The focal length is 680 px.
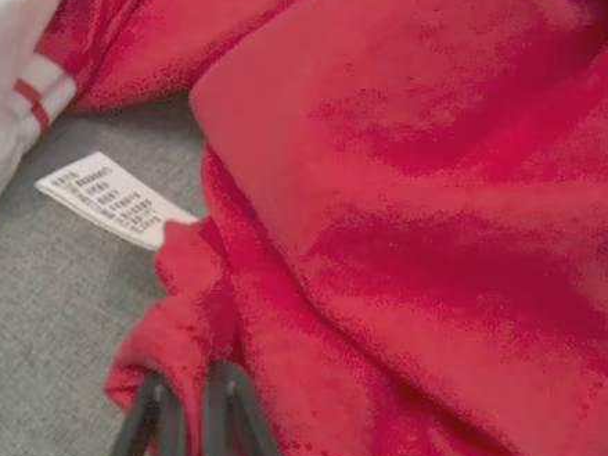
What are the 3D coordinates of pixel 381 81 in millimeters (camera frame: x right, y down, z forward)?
(12, -25, 128)

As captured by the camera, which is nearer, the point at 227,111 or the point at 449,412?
the point at 449,412

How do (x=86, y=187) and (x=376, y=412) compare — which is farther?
(x=86, y=187)

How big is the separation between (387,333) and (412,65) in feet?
0.15

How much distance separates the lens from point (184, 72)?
7.06 inches

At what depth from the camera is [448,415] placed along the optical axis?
11.1 cm

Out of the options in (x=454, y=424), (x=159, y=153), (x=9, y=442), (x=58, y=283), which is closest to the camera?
(x=454, y=424)

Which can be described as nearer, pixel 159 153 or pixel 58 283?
pixel 58 283

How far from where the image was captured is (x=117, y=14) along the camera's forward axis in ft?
0.63

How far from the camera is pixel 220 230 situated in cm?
13.6

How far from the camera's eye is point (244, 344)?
0.12 meters

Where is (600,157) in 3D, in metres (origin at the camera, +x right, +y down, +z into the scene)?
(0.045, -0.010, 0.119)

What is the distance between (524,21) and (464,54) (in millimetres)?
11

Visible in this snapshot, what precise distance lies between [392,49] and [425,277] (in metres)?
0.04

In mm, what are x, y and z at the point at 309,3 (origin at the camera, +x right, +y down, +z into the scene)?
(0, -43, 143)

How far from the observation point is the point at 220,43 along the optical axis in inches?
6.84

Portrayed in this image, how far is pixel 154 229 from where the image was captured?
154 mm

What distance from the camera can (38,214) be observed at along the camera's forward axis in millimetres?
171

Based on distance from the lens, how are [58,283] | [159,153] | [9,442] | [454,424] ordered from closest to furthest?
[454,424], [9,442], [58,283], [159,153]

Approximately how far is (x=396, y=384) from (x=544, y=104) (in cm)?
5.4

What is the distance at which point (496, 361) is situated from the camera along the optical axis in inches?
4.45
